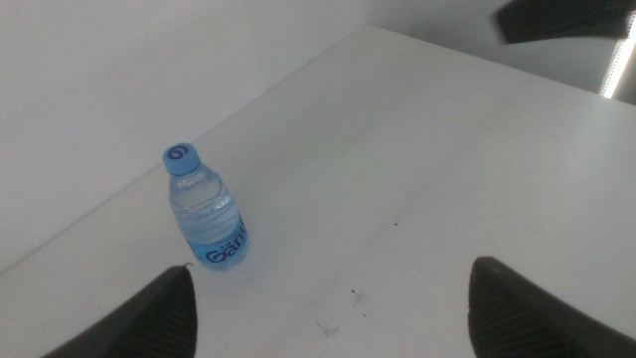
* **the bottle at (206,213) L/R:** left
